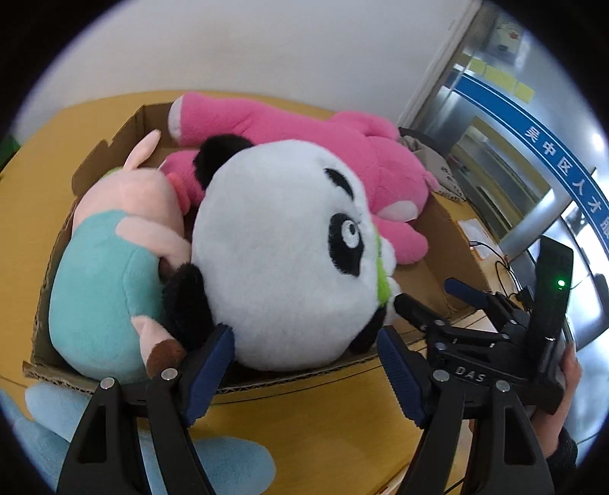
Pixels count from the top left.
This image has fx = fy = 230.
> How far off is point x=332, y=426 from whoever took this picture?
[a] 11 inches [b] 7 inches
b
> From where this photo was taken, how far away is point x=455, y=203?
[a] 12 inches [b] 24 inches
b
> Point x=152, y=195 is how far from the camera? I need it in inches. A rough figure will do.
5 inches
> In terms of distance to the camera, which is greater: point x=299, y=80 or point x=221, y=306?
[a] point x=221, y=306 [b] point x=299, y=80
b
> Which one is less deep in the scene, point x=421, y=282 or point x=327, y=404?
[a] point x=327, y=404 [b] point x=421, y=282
a
